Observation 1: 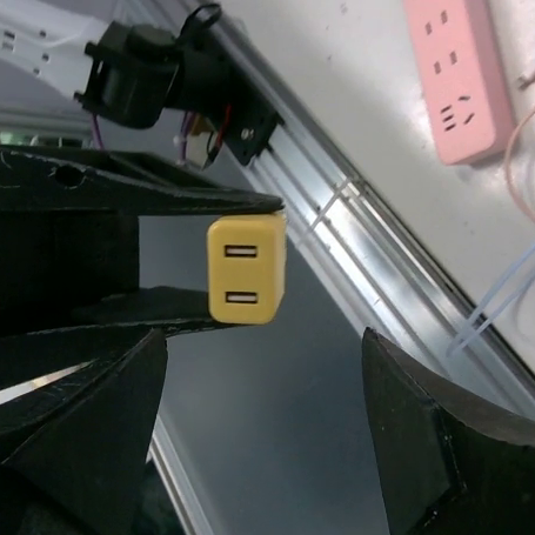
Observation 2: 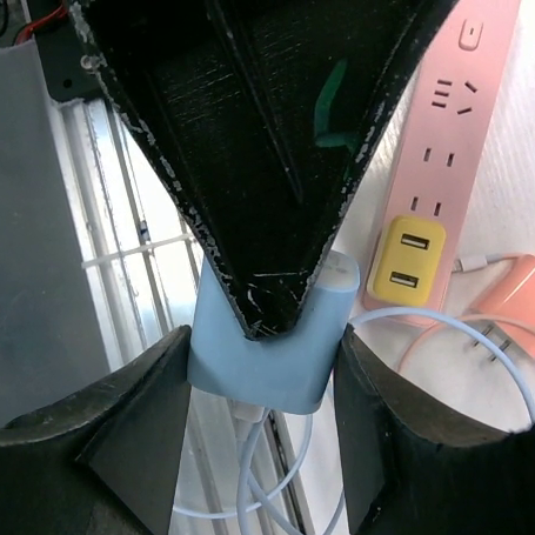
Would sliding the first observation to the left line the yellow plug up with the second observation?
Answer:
No.
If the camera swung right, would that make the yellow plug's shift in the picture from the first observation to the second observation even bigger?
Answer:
No.
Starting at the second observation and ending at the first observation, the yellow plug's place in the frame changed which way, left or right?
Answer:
Left.
